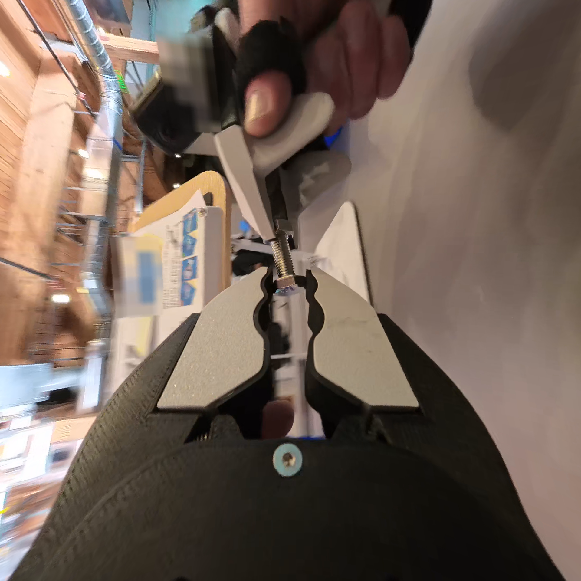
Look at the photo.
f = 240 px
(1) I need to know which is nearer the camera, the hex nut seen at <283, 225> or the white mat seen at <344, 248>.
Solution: the hex nut
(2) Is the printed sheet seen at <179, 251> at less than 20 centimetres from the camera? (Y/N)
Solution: N
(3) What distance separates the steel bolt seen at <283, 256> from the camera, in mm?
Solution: about 131 millimetres
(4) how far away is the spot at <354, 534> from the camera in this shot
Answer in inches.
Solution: about 1.6 inches
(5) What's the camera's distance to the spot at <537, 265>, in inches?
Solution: about 4.5 inches
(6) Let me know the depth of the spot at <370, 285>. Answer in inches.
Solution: about 10.2 inches
